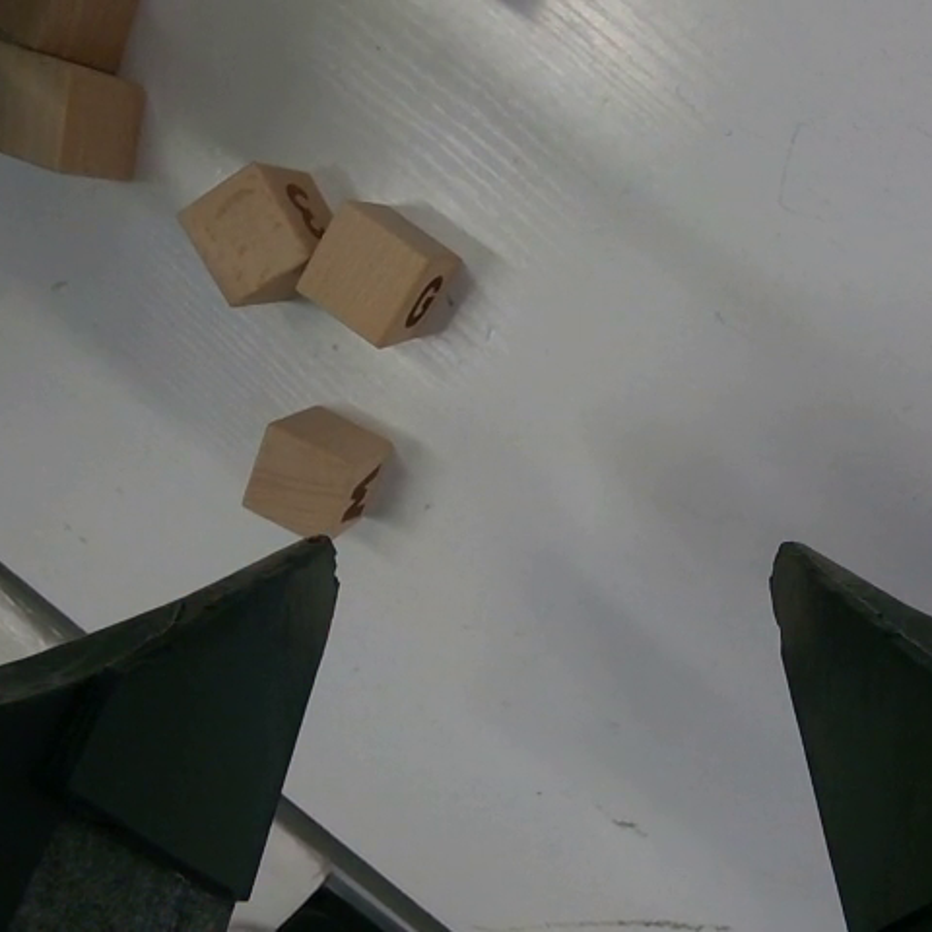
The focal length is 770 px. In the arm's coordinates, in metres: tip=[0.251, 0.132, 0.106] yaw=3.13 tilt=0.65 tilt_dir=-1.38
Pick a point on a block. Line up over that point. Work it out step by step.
Block: pixel (255, 232)
Going straight down, the gripper lands at: (612, 447)
Offset right in the image ≈ -0.096 m
Offset up in the image ≈ 0.065 m
Image right, in the arm's axes = (cos(yaw), sin(yaw)) = (cos(3.13), sin(3.13)) = (-1.000, 0.012)
Image up, in the arm's axes = (-sin(yaw), cos(yaw)) = (-0.012, -1.000)
Move = offset right · image right + offset up · image up = -0.096 · (-1.000, 0.012) + 0.065 · (-0.012, -1.000) = (0.095, -0.066) m
Goal = tip + move = (0.251, 0.132) + (0.095, -0.066) = (0.346, 0.066) m
Length of the move = √(0.095² + (-0.066)²) = 0.116 m
Already lined up (within 0.02 m)? 0.116 ≥ 0.02, so no
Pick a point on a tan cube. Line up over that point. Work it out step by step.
Tan cube: pixel (319, 465)
Going straight down, the gripper lands at: (612, 447)
Offset right in the image ≈ -0.083 m
Offset up in the image ≈ -0.001 m
Image right, in the arm's axes = (cos(yaw), sin(yaw)) = (cos(3.13), sin(3.13)) = (-1.000, 0.012)
Image up, in the arm's axes = (-sin(yaw), cos(yaw)) = (-0.012, -1.000)
Move = offset right · image right + offset up · image up = -0.083 · (-1.000, 0.012) + (-0.001) · (-0.012, -1.000) = (0.083, 0.000) m
Goal = tip + move = (0.251, 0.132) + (0.083, 0.000) = (0.334, 0.132) m
Length of the move = √(0.083² + 0.000²) = 0.083 m
Already lined up (within 0.02 m)? 0.083 ≥ 0.02, so no
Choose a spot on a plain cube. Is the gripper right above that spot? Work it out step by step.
Plain cube: pixel (90, 33)
Going straight down, the gripper lands at: (612, 447)
Offset right in the image ≈ -0.150 m
Offset up in the image ≈ 0.121 m
Image right, in the arm's axes = (cos(yaw), sin(yaw)) = (cos(3.13), sin(3.13)) = (-1.000, 0.012)
Image up, in the arm's axes = (-sin(yaw), cos(yaw)) = (-0.012, -1.000)
Move = offset right · image right + offset up · image up = -0.150 · (-1.000, 0.012) + 0.121 · (-0.012, -1.000) = (0.149, -0.123) m
Goal = tip + move = (0.251, 0.132) + (0.149, -0.123) = (0.400, 0.009) m
Length of the move = √(0.149² + (-0.123)²) = 0.193 m
Lined up (within 0.02 m)? 0.193 ≥ 0.02, so no
